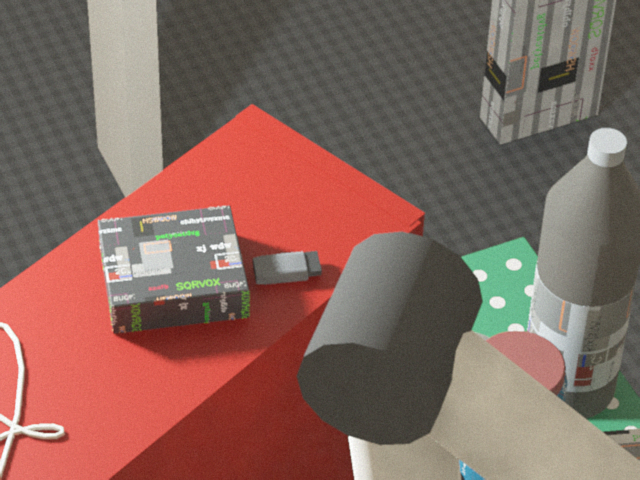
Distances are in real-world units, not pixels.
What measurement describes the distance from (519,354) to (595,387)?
0.144 m

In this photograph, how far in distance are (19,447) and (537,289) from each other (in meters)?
0.699

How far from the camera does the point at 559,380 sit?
5.889 ft

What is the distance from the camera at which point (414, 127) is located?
11.767ft

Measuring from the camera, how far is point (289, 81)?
3659 millimetres

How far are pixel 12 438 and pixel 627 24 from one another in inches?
104.08

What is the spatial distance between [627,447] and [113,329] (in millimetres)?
645

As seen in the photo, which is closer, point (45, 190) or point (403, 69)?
point (45, 190)

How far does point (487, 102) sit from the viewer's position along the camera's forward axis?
355.6cm

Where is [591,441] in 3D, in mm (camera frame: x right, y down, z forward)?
(154, 114, 1209)

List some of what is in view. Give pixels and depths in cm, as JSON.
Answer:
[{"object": "bottle", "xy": [589, 270], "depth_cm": 181.3}]

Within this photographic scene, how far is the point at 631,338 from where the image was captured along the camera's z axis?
326.9 cm

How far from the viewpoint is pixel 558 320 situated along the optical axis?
1.870 meters

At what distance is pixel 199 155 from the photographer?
4.837 feet

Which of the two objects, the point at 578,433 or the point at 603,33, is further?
the point at 603,33

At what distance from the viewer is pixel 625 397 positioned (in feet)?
6.486

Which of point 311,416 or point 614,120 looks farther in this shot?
point 614,120

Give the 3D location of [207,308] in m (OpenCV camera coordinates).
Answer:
(-0.072, 0.044, 1.357)
